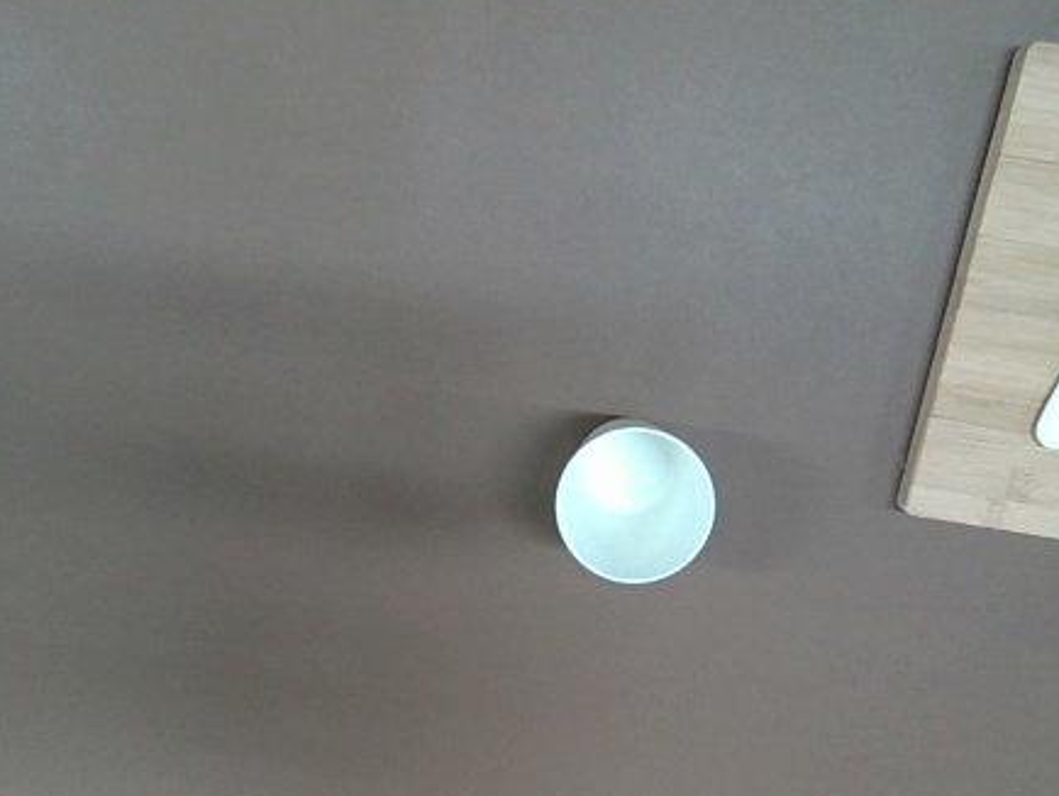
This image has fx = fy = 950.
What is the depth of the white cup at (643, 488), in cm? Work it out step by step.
Actual size ≈ 8.0 cm
Edge pixels: (600, 575), (670, 435)
Apparent size = √((670 - 600)² + (575 - 435)²) = 157 px
Depth = focal length × actual size / apparent size = 950 × 8.0 / 157 = 48.4 cm
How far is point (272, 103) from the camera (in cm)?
48.0
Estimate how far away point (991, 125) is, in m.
0.470
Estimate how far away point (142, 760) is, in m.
0.593
